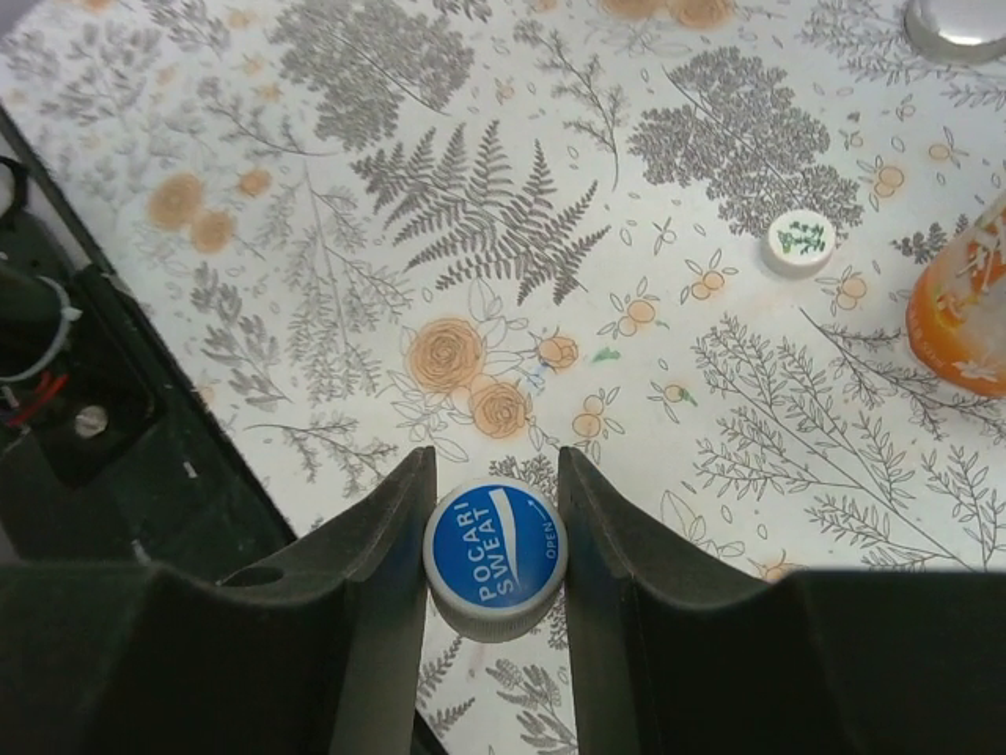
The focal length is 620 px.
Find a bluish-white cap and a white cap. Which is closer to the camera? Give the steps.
Bluish-white cap: at (494, 563), depth ≈ 11.4 cm
White cap: at (802, 241), depth ≈ 27.6 cm
Compare the depths: 11.4 < 27.6
Answer: bluish-white cap
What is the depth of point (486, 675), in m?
0.264
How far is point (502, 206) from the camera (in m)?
0.329
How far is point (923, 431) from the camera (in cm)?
25.3
